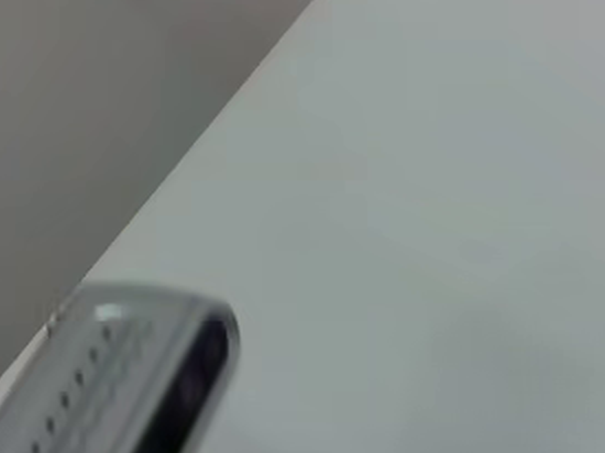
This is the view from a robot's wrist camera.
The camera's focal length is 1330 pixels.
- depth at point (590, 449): 21.5 in
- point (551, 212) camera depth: 25.3 in
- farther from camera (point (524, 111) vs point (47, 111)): point (47, 111)
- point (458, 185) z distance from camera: 27.5 in
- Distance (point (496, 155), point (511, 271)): 3.2 in
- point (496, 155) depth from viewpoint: 27.4 in
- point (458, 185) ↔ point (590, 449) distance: 7.6 in
